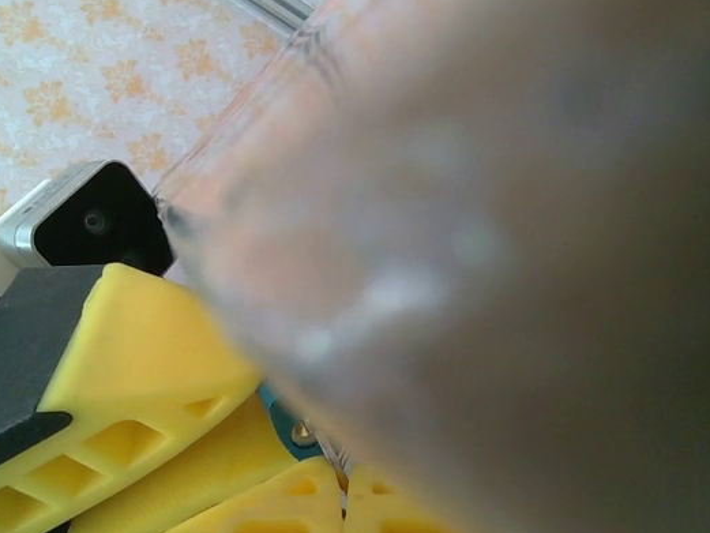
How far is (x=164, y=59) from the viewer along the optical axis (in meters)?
0.686

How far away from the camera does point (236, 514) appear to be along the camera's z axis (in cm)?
7.0

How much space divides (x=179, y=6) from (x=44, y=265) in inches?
25.58

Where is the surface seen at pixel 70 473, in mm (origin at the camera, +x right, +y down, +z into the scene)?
(-49, 36, 90)

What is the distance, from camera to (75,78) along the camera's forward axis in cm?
64.5

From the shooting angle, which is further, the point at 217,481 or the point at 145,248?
the point at 145,248

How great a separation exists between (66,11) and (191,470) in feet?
2.348

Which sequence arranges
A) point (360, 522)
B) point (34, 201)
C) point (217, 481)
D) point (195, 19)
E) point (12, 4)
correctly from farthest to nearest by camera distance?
1. point (195, 19)
2. point (12, 4)
3. point (34, 201)
4. point (217, 481)
5. point (360, 522)

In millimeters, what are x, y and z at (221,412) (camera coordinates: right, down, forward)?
(-23, 26, 92)

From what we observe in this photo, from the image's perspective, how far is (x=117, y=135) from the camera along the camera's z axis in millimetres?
664

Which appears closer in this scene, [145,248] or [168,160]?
[145,248]

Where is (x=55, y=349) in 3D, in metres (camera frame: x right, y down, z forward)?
(-0.052, 0.015, 0.091)

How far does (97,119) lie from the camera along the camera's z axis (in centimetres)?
65.4

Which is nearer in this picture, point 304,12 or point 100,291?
point 100,291

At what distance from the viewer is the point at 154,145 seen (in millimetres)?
682

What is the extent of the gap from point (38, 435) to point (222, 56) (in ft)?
2.354

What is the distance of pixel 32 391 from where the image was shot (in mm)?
84

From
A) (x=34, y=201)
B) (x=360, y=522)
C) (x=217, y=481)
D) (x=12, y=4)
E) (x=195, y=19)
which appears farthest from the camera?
(x=195, y=19)

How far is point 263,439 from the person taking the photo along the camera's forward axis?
101 millimetres

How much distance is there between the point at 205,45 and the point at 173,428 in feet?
2.346

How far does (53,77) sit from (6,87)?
53mm

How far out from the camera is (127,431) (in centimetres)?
9.0
